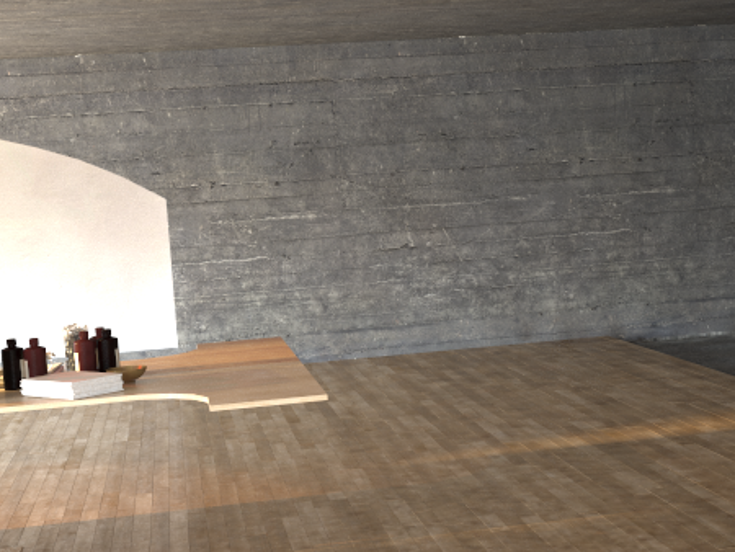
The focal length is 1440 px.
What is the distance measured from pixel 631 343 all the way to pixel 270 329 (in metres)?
2.85

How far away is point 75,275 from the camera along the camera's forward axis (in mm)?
11586

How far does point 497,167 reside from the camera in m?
11.7

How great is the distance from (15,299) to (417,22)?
3.91 metres

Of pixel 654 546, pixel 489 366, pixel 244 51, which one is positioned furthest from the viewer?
pixel 244 51

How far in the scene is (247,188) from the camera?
37.4ft

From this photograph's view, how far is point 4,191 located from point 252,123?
6.59 feet

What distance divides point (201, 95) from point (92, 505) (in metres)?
5.16

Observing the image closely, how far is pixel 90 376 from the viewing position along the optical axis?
5.12m

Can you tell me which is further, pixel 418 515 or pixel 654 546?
pixel 418 515

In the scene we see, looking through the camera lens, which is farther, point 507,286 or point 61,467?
point 507,286

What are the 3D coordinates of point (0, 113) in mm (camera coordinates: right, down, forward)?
(-2767, -1232, 11126)

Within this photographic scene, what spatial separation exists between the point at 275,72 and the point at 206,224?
1307 mm

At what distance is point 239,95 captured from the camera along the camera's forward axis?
1135 centimetres

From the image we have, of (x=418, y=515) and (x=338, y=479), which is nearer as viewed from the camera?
(x=418, y=515)

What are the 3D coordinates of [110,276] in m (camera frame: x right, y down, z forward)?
(-2.04, 0.01, 11.62)

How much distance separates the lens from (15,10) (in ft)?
27.5

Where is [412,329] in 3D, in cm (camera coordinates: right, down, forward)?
(37, 43, 1165)

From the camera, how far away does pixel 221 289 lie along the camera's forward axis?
37.5 feet

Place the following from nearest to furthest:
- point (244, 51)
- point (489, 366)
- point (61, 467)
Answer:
point (61, 467) → point (489, 366) → point (244, 51)

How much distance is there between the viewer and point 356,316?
1158 cm

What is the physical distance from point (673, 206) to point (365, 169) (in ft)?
8.57

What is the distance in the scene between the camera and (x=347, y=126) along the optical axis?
1148cm
